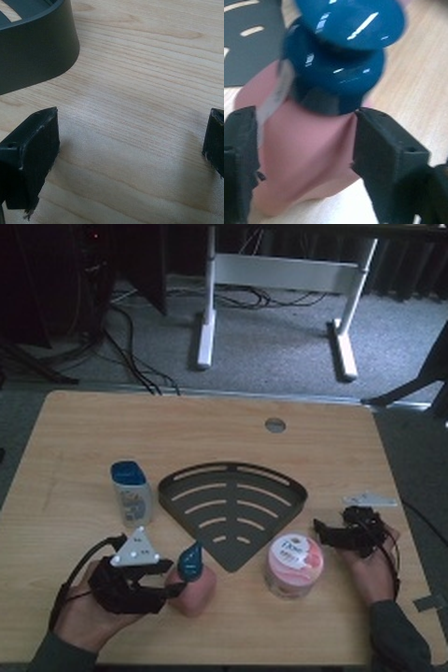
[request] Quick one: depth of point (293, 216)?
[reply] Approximately 18.2 cm
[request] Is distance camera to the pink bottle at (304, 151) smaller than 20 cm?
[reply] Yep
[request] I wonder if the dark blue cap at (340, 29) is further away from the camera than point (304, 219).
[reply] Nope
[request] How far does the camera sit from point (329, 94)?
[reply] Approximately 9.3 cm
